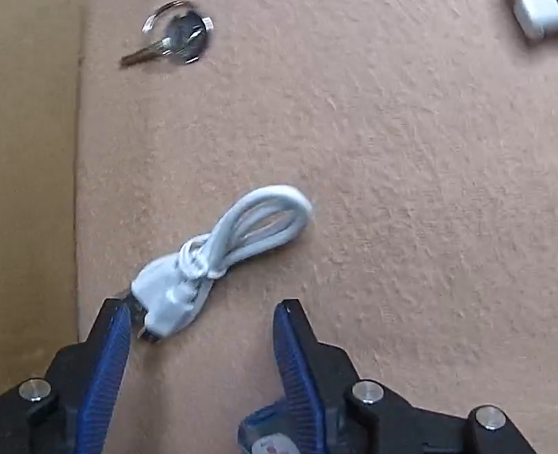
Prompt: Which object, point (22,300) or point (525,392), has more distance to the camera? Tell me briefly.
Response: I'd go with point (22,300).

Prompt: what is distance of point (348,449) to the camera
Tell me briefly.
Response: It's about 0.069 m away.

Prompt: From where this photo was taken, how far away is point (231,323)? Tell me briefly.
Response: Its depth is about 0.138 m.

